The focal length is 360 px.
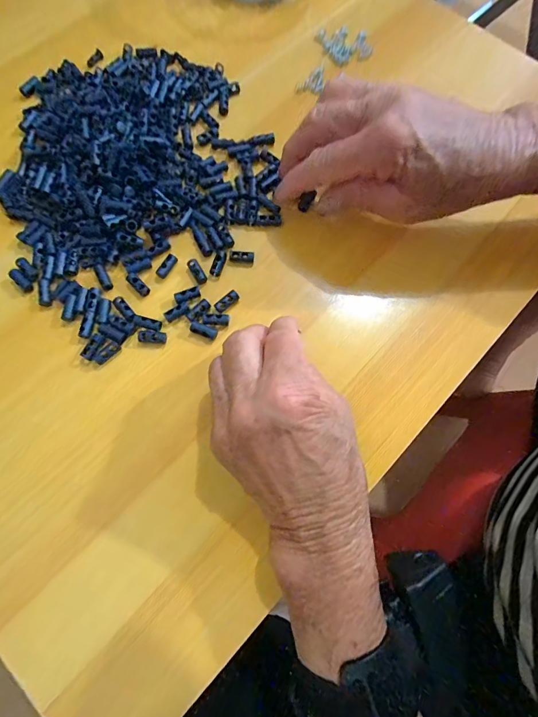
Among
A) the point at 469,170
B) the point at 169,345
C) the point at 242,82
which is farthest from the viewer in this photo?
the point at 242,82

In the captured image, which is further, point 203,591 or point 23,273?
point 23,273

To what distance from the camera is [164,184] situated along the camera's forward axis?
0.276 metres

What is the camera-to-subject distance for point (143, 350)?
249 mm

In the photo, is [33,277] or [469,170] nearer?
[469,170]

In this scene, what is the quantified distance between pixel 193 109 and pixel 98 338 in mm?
211

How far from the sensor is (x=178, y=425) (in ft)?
0.767

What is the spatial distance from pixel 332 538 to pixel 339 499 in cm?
1.9

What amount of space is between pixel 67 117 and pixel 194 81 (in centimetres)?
10.9

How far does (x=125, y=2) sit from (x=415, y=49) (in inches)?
11.28

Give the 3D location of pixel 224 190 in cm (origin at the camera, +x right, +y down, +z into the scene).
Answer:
(-3.4, -13.0, 27.9)

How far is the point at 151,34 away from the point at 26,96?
12.6cm

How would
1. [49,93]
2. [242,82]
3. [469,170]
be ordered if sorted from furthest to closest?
[242,82], [49,93], [469,170]

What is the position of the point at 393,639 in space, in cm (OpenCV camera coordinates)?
(6.4, 14.4, 18.6)

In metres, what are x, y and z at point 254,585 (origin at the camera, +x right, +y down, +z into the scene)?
(-0.008, 0.131, 0.210)

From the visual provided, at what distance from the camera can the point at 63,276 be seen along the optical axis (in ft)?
0.851

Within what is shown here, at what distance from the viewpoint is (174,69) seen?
0.316 meters

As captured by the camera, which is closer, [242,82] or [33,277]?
[33,277]

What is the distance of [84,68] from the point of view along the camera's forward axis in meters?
0.318

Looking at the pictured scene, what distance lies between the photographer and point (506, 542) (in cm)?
29.0

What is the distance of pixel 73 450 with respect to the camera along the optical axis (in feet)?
0.749

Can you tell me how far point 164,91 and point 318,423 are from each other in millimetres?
303

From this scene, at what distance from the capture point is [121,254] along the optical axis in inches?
10.33
